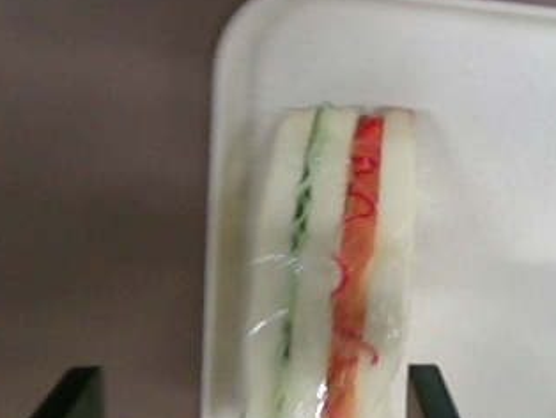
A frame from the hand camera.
From the viewpoint of this photo, the sandwich at (323, 326) is 20.2 cm away.
In this photo, of the point at (351, 52) and the point at (23, 365), the one closer to the camera is the point at (351, 52).
The point at (114, 227) lies at a distance from the sandwich at (323, 326) of about 12.3 cm.
Looking through the camera, the point at (114, 227) is about 29.1 cm away.
Along the camera's viewing axis, the point at (505, 163) is 25.0 cm out.
Between the point at (208, 160) and the point at (188, 268), the distance is 4.9 cm.
The point at (505, 163) and the point at (23, 365) sit about 22.8 cm from each other.
Seen from the camera, the point at (188, 268) lies at a depth of 29.3 cm.
